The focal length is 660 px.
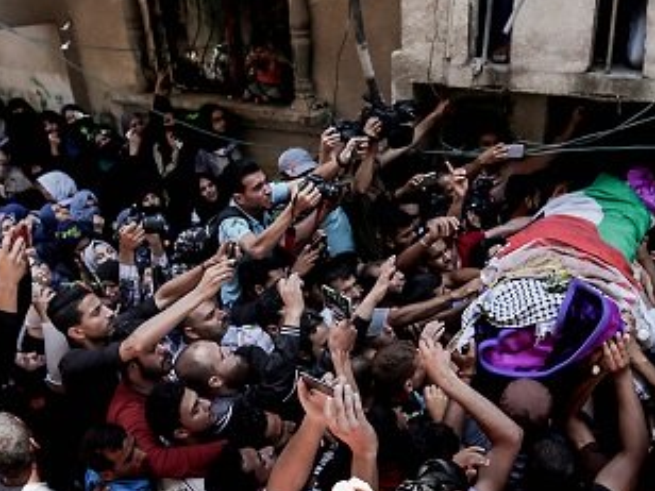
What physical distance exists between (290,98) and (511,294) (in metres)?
3.60

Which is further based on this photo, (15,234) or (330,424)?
(15,234)

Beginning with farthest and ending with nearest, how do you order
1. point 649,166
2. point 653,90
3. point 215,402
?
point 649,166, point 653,90, point 215,402

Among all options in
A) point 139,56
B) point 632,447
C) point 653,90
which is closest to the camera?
point 632,447

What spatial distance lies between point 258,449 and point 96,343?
3.28 ft

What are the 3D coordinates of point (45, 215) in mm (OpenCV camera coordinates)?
(-2199, -203, 5538)

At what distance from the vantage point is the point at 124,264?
4.30 metres

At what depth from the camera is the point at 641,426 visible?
8.25 ft

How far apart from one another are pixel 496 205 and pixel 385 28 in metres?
1.76

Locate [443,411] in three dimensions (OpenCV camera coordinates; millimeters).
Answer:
(521, 744, 2857)

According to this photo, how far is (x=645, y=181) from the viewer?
455 centimetres

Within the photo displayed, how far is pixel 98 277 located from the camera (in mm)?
4656

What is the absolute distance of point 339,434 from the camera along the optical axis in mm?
2062

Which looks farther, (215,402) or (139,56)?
(139,56)

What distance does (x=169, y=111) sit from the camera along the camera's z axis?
7026 mm

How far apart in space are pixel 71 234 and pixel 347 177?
225 cm

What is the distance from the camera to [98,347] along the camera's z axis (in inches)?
121

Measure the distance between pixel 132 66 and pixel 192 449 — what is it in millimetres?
5621

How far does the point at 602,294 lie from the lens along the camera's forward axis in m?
3.47

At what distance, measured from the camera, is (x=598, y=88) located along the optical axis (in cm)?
407

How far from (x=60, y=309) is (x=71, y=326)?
97 millimetres

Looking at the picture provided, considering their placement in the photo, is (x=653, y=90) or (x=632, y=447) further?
(x=653, y=90)

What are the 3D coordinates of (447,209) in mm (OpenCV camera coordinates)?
(852, -241, 4639)
